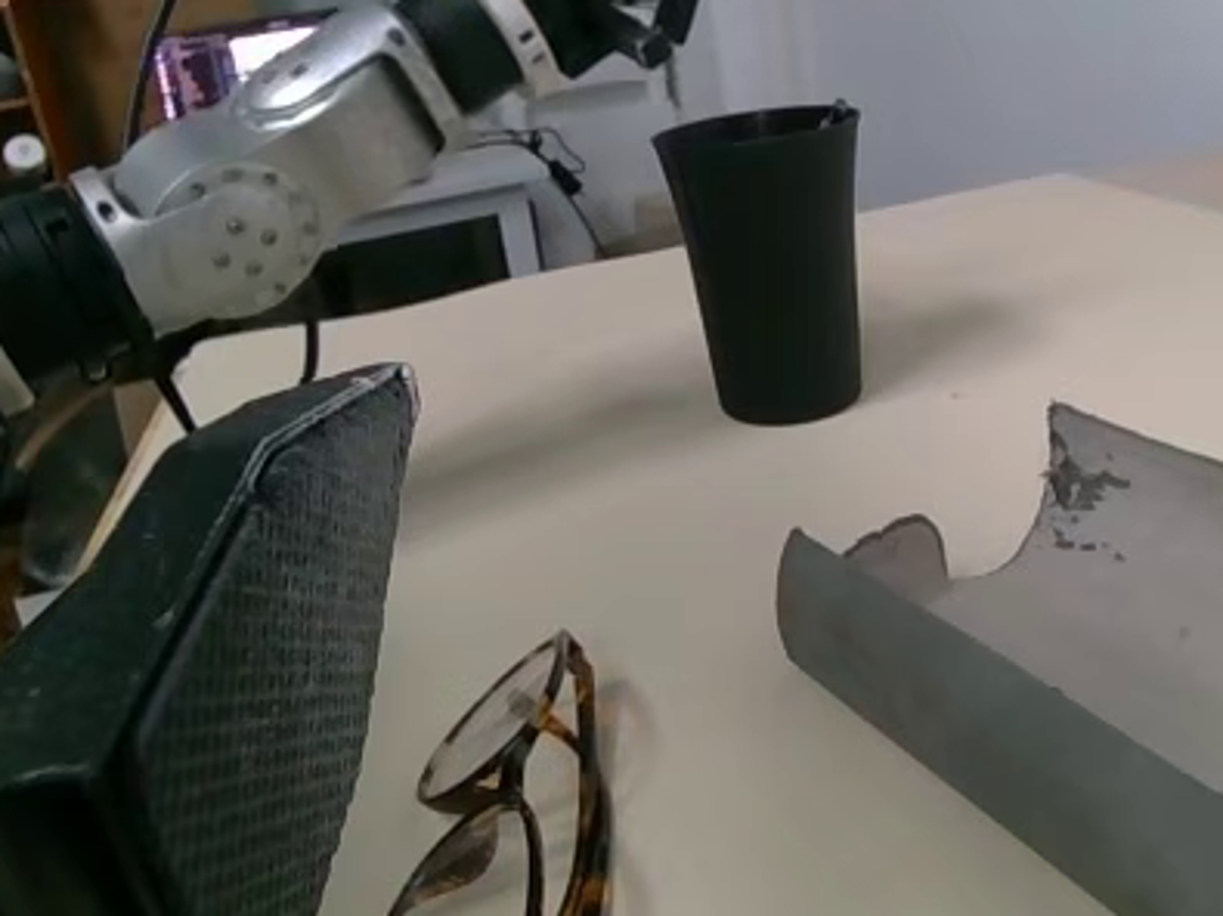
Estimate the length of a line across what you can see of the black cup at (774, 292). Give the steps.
Real span ≈ 13.2 cm
Edges: (755, 111), (789, 422)
Apparent span = √((789 - 755)² + (422 - 111)²) = 313 px
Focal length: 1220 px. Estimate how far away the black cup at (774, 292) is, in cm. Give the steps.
Depth = focal length · real span / apparent span = 1220 · 13.2 / 313 = 51.5 cm
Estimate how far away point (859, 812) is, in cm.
26.5
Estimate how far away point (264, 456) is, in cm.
7.3
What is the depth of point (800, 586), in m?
0.310
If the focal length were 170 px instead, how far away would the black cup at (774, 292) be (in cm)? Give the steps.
Depth = focal length · real span / apparent span = 170 · 13.2 / 313 = 7.2 cm
